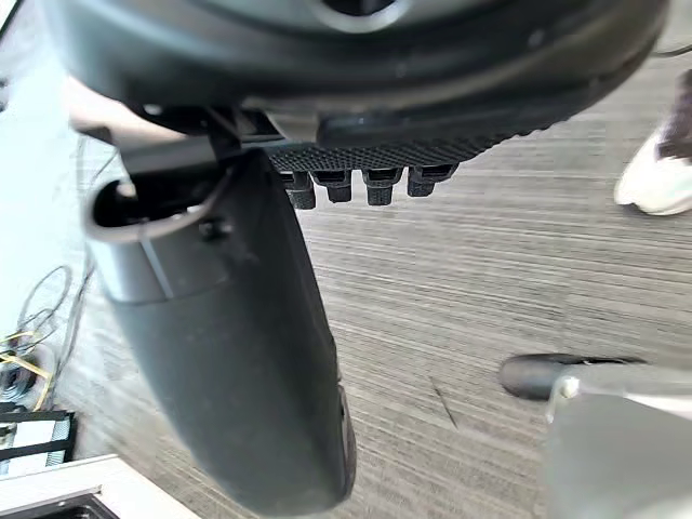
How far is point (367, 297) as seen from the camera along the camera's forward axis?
26.34 inches

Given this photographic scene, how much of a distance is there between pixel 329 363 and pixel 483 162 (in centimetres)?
68.6

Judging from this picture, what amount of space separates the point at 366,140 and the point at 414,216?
645 mm

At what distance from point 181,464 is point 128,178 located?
34.65 inches

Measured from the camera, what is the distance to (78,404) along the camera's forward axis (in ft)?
2.881

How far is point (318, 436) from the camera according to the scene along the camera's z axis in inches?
2.79

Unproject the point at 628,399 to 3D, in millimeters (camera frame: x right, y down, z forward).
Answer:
(117, 58, 139)

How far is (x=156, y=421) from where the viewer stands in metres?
0.775

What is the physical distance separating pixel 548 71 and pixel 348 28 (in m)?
0.029

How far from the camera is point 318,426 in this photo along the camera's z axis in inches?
2.76

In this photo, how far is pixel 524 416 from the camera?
0.519 meters

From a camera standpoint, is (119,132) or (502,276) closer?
(119,132)

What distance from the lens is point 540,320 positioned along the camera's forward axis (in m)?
0.549

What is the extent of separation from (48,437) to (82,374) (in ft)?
0.558

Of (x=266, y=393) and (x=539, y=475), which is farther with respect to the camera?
(x=539, y=475)

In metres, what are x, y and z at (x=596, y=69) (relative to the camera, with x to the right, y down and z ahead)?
(0.034, -0.028, 0.046)

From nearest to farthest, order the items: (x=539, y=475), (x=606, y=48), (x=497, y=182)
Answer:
(x=606, y=48) < (x=539, y=475) < (x=497, y=182)

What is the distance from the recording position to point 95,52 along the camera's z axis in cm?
4.0

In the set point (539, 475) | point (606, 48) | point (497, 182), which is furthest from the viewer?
point (497, 182)

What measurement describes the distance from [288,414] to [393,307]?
0.591m

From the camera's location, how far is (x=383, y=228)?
0.701 m

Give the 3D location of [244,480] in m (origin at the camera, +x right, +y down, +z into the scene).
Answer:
(-0.022, 0.044, 0.067)

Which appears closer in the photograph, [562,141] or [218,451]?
[218,451]
